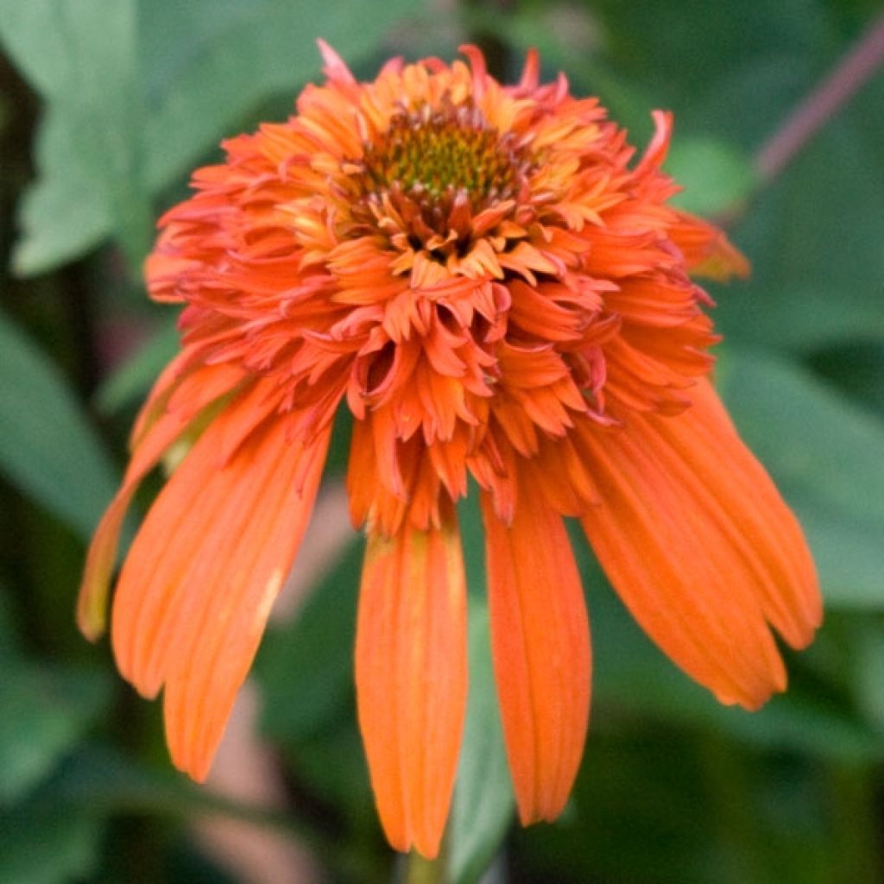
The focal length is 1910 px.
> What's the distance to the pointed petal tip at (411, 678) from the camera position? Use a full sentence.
The camera's distance to the pointed petal tip at (411, 678) comes out to 19.1 cm.
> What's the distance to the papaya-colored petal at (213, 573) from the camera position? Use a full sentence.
The camera's distance to the papaya-colored petal at (213, 573) comes out to 19.8 cm.
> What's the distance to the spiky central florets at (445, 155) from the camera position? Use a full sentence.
The camera's distance to the spiky central florets at (445, 155) comes out to 21.8 cm.
